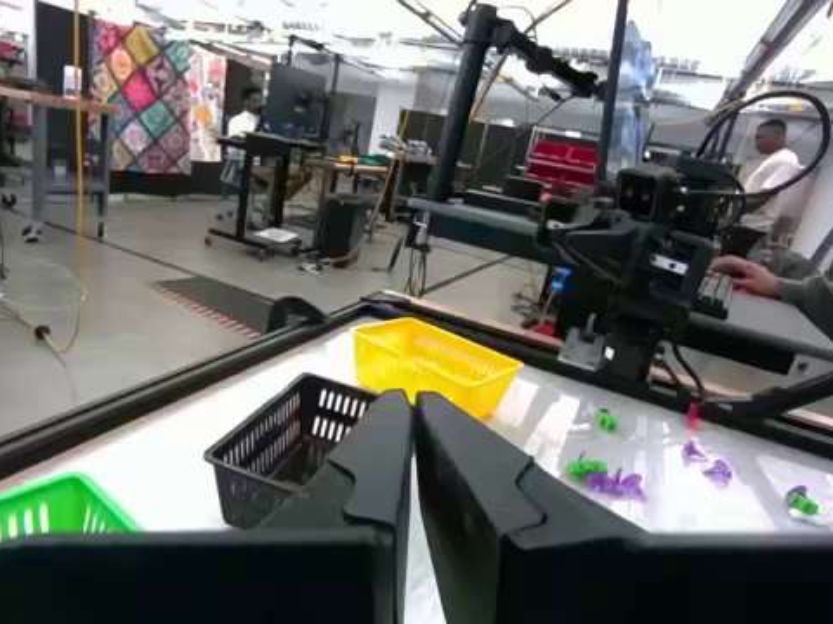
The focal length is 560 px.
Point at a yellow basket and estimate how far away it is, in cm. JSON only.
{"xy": [405, 363], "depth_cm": 53.8}
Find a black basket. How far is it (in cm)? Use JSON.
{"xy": [271, 453], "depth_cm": 40.8}
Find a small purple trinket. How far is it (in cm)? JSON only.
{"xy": [717, 474], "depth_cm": 53.6}
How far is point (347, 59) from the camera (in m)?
5.123
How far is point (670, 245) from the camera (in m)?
0.529
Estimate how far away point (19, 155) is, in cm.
431.3
